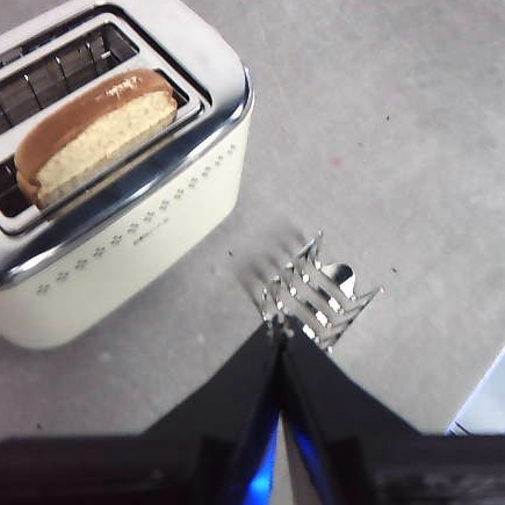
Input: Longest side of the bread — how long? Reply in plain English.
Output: I'd guess 10.5 centimeters.
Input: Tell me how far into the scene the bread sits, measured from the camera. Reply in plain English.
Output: Roughly 30.3 centimeters from the viewpoint.
